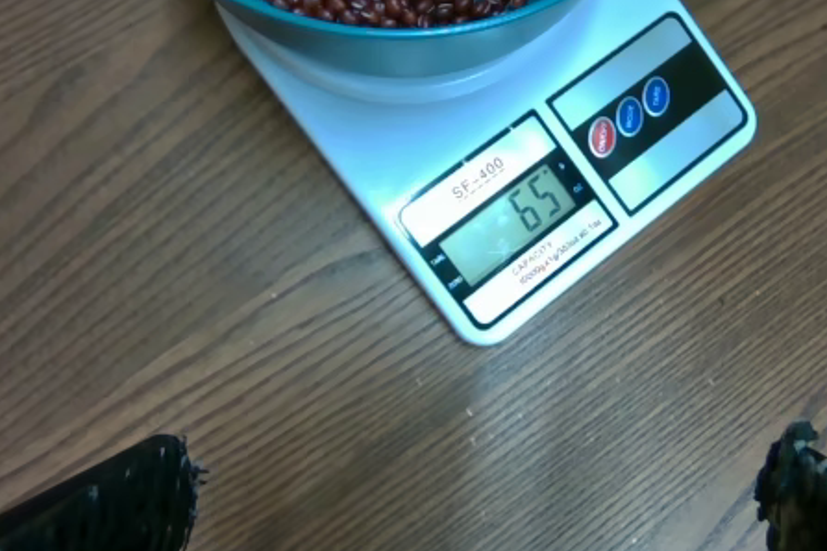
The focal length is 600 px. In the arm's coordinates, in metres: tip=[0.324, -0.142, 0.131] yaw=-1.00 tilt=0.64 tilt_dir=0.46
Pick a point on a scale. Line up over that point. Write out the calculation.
Scale: pixel (530, 113)
Spot straight below the gripper: (454, 409)
Offset right in the image ≈ 0.025 m
Offset up in the image ≈ 0.111 m
Image right, in the arm's axes = (cos(yaw), sin(yaw)) = (cos(-1.00), sin(-1.00)) = (0.540, -0.841)
Image up, in the arm's axes = (-sin(yaw), cos(yaw)) = (0.841, 0.540)
Move = offset right * image right + offset up * image up = 0.025 * (0.540, -0.841) + 0.111 * (0.841, 0.540) = (0.107, 0.039) m
Goal = tip + move = (0.324, -0.142) + (0.107, 0.039) = (0.431, -0.103) m
Length of the move = sqrt(0.107^2 + 0.039^2) = 0.114 m
Lined up before moving (within 0.02 m)? 0.114 >= 0.02, so no
